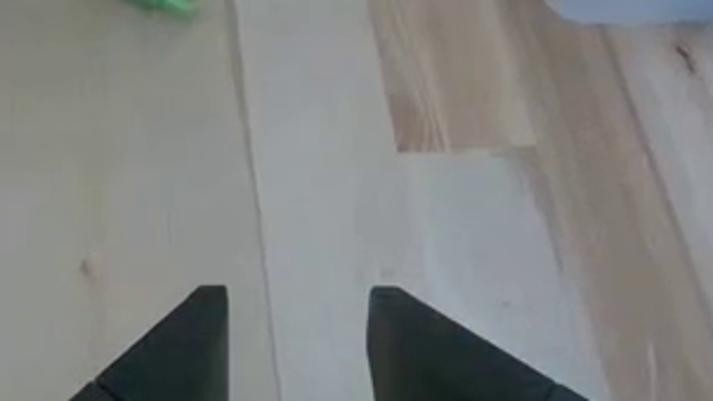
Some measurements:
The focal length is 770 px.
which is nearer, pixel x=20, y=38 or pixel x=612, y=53 pixel x=20, y=38
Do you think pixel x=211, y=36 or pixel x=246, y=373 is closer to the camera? pixel x=246, y=373
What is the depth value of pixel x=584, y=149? approx. 9.8 inches
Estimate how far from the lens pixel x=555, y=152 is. approx. 9.7 inches
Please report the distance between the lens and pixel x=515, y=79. approx. 10.0 inches
